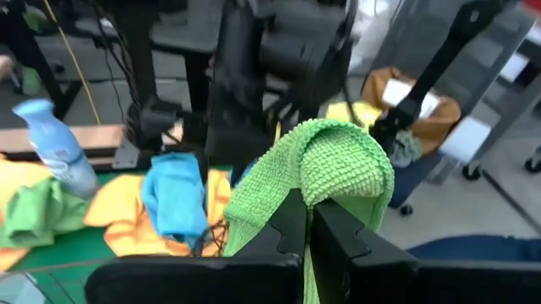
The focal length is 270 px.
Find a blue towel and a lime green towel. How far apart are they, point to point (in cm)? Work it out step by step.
Blue towel: pixel (173, 188), depth ≈ 54.7 cm
Lime green towel: pixel (44, 214), depth ≈ 45.0 cm
Difference across the image ≈ 18.4 cm
Depth difference = 54.7 − 45.0 = 9.7 cm
Straight-line distance = √(difference across the image² + depth difference²) = √(18.4² + 9.7²) = 20.8 cm
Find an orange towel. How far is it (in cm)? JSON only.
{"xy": [117, 212], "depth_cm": 51.1}
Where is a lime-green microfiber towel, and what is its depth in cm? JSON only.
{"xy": [327, 160], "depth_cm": 10.0}
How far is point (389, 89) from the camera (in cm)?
112.3
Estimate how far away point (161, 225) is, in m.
0.484
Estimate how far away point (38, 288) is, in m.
0.438
